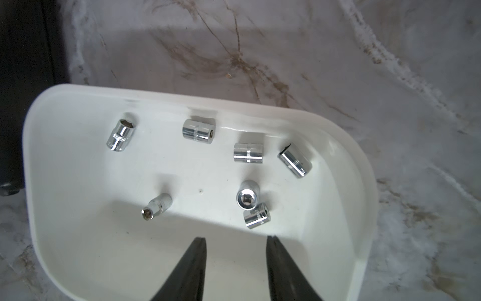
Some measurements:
Q1. Suppose the robot is aiming for the chrome socket at [291, 156] but is positioned above the short socket at [121, 135] by mistake. To fix this, should it move right or left?
Options: left | right
A1. right

Q2. If you extend the line from the chrome socket at [291, 156] through the short socket at [121, 135] beyond the short socket at [121, 135], does it keep heading right or left horizontally?
Options: right | left
A2. left

